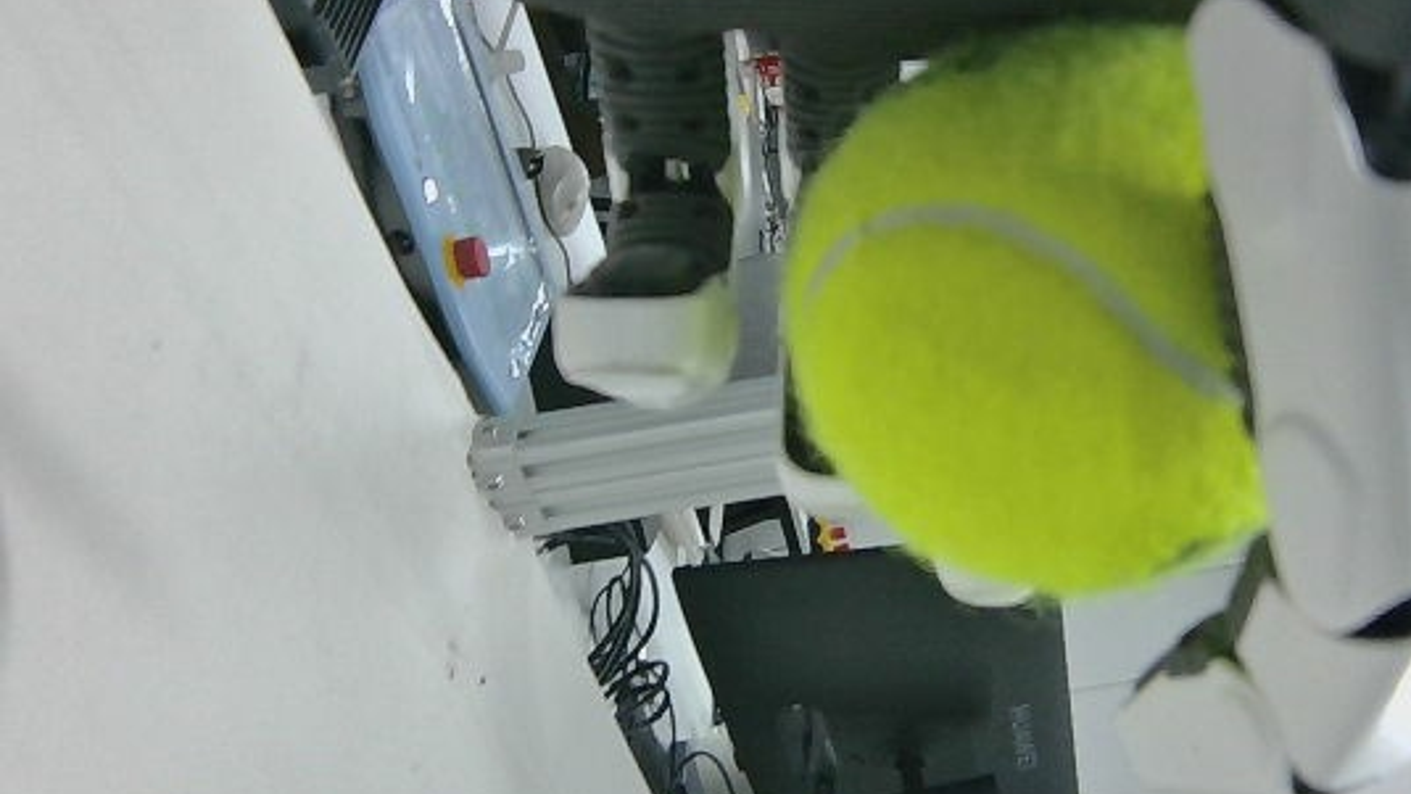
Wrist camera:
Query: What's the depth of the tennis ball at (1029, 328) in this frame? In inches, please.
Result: 3.9 inches
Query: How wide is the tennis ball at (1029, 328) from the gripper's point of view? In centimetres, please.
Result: 3.9 centimetres
